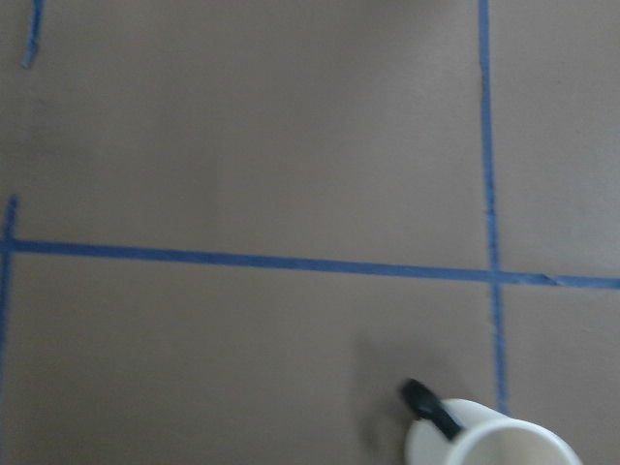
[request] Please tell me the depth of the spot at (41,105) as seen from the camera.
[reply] 36.4 centimetres.
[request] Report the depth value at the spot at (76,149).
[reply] 36.3 centimetres.
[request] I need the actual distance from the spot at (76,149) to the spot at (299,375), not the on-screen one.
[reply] 25.6 centimetres.
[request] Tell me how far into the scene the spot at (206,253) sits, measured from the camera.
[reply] 36.3 centimetres.
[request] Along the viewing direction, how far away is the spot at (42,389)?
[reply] 34.0 centimetres.
